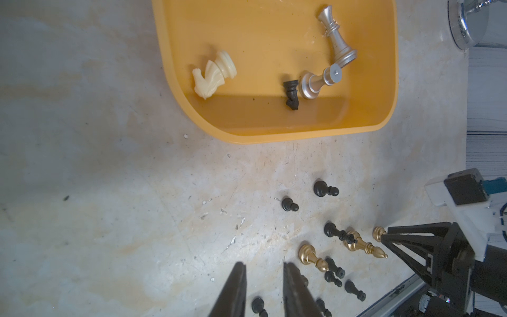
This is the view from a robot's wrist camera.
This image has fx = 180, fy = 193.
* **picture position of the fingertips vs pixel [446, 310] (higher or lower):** higher
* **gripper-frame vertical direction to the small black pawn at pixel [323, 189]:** down
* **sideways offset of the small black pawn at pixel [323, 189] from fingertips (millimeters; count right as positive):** +86
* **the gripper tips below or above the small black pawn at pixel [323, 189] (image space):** below
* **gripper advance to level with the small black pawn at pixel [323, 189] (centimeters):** 13.5
